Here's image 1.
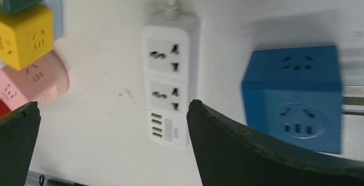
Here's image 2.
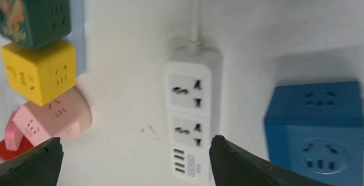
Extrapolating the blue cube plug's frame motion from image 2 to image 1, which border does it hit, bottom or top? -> top
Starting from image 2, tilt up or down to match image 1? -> down
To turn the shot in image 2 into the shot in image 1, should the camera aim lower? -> yes
